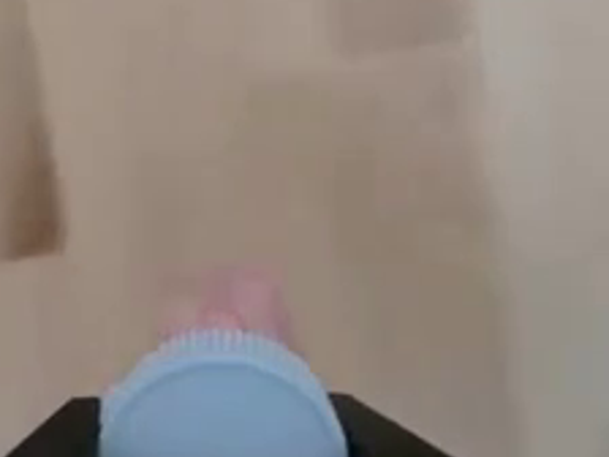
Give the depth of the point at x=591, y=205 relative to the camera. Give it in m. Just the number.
0.198
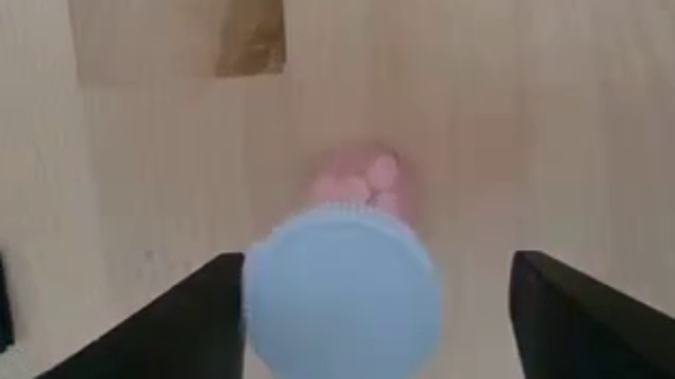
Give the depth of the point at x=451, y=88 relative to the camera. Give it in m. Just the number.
0.143
